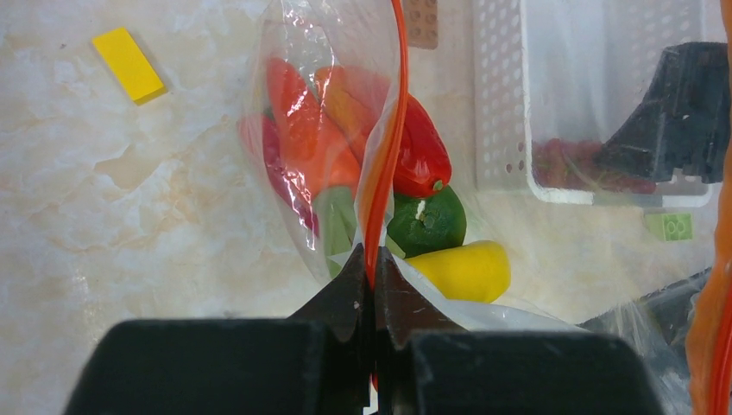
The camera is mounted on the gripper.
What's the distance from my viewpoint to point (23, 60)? ~0.26 meters
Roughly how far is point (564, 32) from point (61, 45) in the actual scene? ~0.46 meters
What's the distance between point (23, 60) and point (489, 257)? ~0.35 meters
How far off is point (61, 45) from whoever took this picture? ~0.27 meters
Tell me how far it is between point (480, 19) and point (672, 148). ~0.20 meters
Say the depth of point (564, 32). ~0.41 meters
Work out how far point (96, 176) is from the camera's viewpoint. ~0.27 meters
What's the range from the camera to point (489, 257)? ~0.25 meters
